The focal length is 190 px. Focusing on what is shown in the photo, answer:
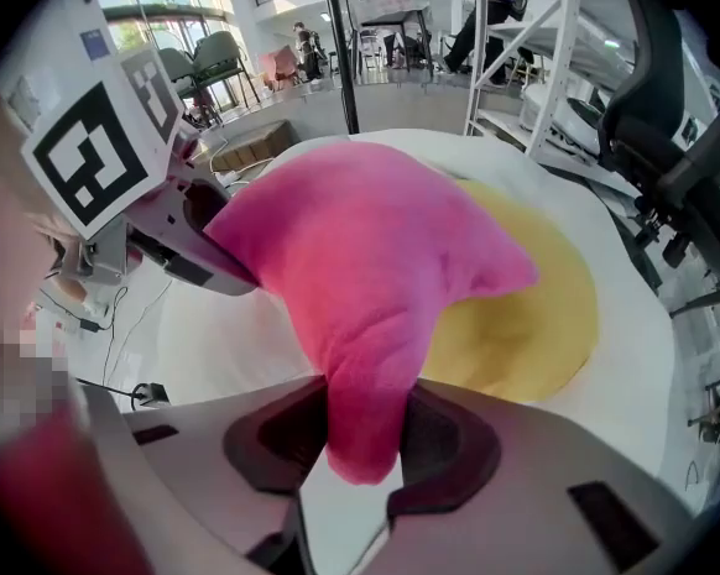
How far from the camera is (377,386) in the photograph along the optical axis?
0.082 meters

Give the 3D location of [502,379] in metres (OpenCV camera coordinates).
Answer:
(0.153, 0.101, 0.162)

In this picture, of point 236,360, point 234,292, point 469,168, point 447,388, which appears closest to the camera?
point 447,388

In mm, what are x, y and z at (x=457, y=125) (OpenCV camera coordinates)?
(564, -946, 798)

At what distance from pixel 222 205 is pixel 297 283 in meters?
0.129

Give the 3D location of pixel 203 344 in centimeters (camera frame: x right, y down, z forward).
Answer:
(-21.1, 7.8, 20.7)

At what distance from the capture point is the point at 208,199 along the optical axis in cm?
13.9

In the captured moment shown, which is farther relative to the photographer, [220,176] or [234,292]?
[220,176]

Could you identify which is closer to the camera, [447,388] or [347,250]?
[447,388]

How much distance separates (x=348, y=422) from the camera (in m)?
0.082

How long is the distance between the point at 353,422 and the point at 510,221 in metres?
0.314

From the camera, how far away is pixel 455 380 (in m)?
0.190

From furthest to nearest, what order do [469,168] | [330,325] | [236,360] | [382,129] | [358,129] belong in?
[382,129] > [358,129] > [469,168] > [236,360] > [330,325]

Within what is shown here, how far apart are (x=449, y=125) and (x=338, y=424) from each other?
1351mm

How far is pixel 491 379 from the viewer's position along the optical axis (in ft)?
0.554

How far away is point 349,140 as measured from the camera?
40.3 cm

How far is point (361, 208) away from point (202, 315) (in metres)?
0.272

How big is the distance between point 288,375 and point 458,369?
199 mm

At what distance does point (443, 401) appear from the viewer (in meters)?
0.064

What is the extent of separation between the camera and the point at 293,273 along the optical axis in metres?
0.118

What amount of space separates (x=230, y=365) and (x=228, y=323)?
5.5 centimetres

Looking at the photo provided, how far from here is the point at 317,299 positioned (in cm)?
10.7

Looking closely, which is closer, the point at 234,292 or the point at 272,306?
the point at 234,292
